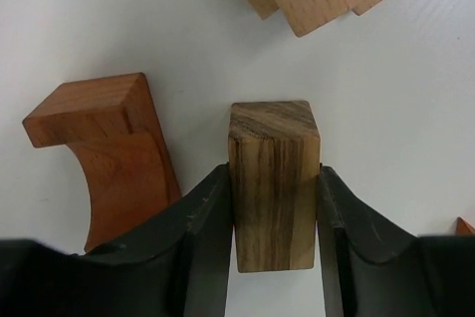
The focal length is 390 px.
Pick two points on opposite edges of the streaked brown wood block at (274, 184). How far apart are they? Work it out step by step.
Real size ≈ 6.2 cm
Opposite edges: (274, 102), (274, 270)
Apparent size = 270 - 102 = 168 px
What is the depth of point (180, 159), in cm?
15.4
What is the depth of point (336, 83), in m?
0.148
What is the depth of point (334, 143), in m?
0.160
